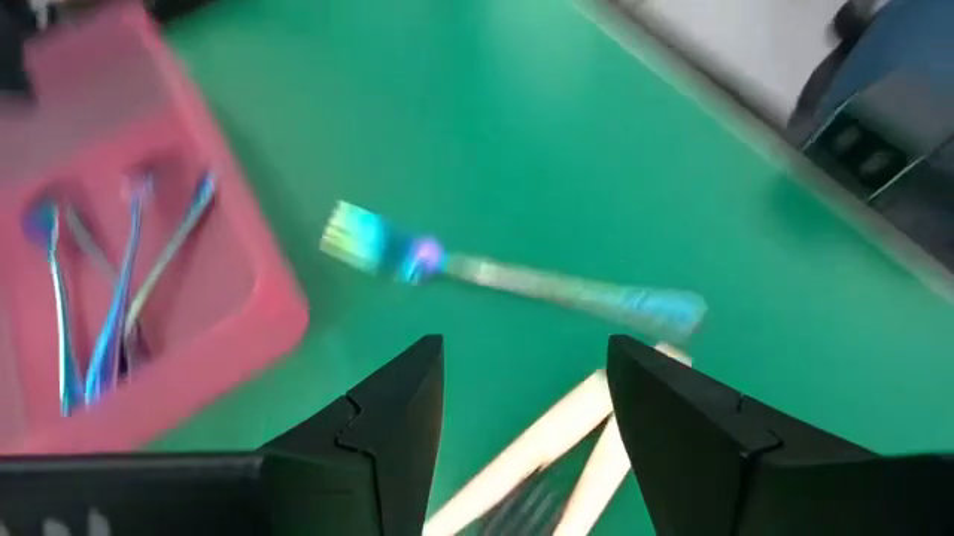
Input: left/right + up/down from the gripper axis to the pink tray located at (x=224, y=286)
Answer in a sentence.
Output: The sideways and vertical offset from the gripper's axis to the pink tray located at (x=224, y=286) is 16.4 cm to the left and 5.0 cm down.
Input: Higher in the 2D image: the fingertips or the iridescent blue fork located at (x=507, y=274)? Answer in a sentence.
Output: The iridescent blue fork located at (x=507, y=274) is higher in the 2D image.
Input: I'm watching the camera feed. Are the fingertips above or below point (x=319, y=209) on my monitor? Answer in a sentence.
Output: The fingertips appear below point (x=319, y=209) in the image.
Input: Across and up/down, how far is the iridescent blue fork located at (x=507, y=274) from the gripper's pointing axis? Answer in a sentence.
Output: The alignment correction needed for the iridescent blue fork located at (x=507, y=274) in the gripper frame is 0.3 cm to the right and 3.7 cm down.
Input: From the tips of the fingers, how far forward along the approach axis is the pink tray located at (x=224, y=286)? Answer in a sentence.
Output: The forward distance from the fingertips along the gripper's axis to the pink tray located at (x=224, y=286) is 16.9 cm.
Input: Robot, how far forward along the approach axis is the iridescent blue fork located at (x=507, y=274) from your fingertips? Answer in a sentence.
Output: Moving straight along its axis, the tool tip reaches the level of the iridescent blue fork located at (x=507, y=274) after 15.5 cm.
